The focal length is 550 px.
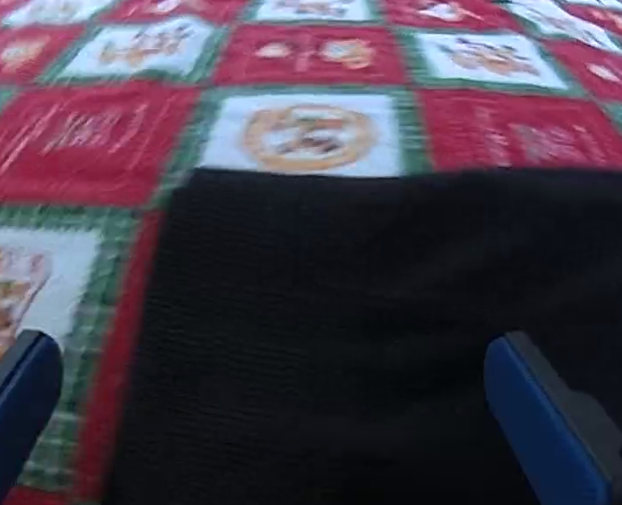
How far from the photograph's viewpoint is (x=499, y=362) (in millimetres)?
106

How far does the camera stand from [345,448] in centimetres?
10.8

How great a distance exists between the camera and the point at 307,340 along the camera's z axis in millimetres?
126

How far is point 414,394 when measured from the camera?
118 mm

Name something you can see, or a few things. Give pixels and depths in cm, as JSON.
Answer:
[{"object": "pants", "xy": [404, 304], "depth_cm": 13.3}]

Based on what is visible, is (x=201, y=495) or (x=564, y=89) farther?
(x=564, y=89)

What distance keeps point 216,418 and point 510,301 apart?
77 millimetres

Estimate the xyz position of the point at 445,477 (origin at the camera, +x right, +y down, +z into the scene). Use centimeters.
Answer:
(2.8, 4.7, 10.4)

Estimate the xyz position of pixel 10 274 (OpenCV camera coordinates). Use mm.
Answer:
(-96, 9, 155)

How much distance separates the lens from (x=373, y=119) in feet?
0.720

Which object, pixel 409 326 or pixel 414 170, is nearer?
pixel 409 326

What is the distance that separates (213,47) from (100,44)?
71 millimetres

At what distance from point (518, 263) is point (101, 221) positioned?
5.15 inches

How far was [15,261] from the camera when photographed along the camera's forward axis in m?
0.159

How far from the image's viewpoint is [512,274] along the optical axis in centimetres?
13.8

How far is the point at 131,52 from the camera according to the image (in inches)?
10.73

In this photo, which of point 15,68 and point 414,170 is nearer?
point 414,170

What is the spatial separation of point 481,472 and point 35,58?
29.9 centimetres
